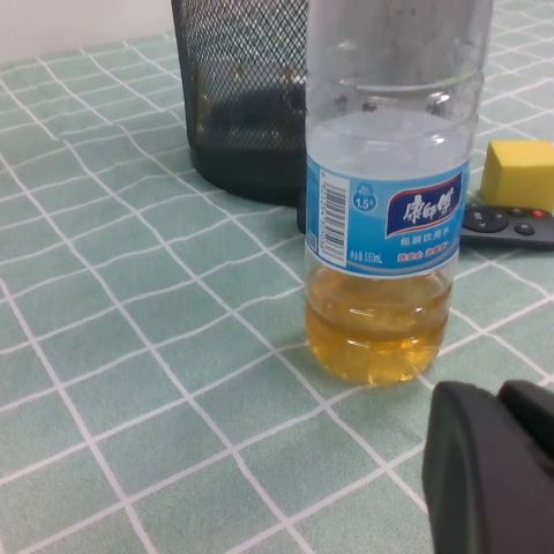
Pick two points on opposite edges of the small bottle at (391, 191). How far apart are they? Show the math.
True span ≈ 6.0 cm
Edges: (307, 190), (465, 192)
Apparent span = √((465 - 307)² + (192 - 190)²) = 158 px
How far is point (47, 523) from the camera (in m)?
0.27
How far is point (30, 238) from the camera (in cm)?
44.5
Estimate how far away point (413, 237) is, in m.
0.27
